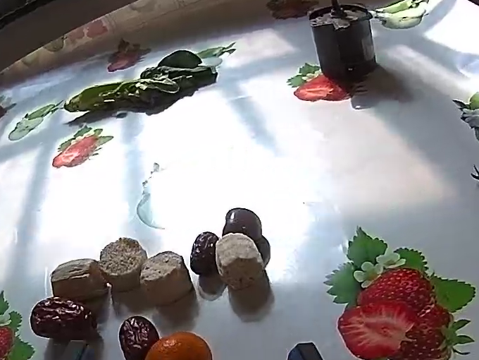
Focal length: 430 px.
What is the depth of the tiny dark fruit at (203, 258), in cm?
25.4
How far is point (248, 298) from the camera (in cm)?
23.6
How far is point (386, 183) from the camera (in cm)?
25.9
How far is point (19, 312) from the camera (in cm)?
29.7
